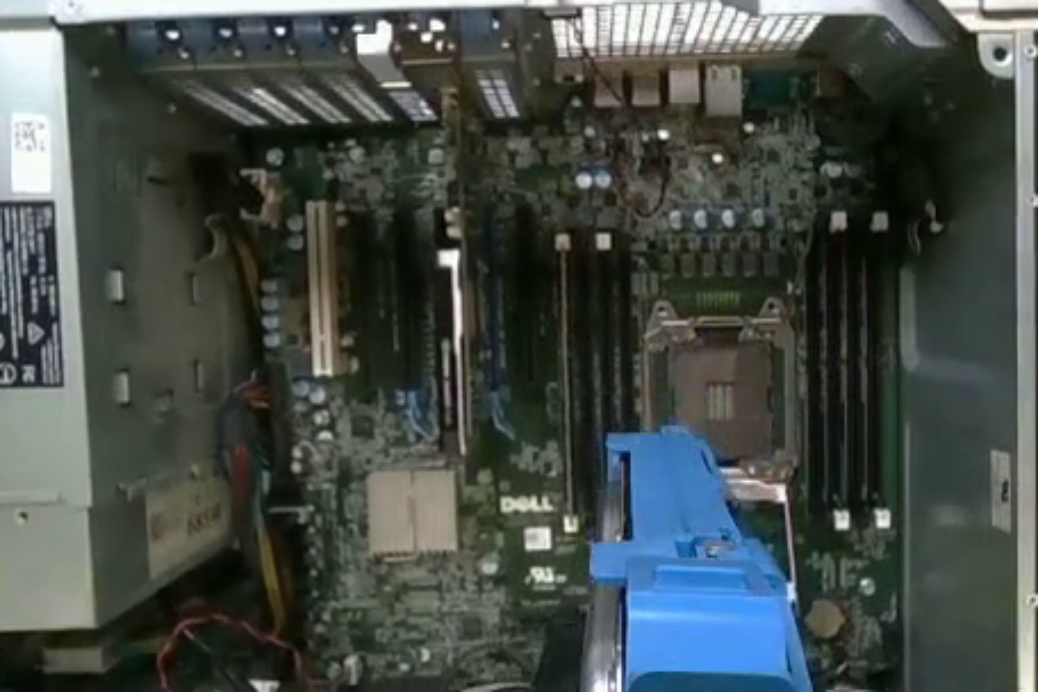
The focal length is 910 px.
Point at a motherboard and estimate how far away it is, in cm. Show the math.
Location: (734, 235)
Opposite edges: (570, 108), (578, 602)
Size in the image = √((578 - 570)² + (602 - 108)²) = 494 px
Actual size ≈ 25.3 cm
Distance from the camera = focal length · actual size / size in the image = 910 · 25.3 / 494 = 46.6 cm
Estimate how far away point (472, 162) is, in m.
0.451
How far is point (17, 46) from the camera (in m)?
0.301
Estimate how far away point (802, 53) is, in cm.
40.4
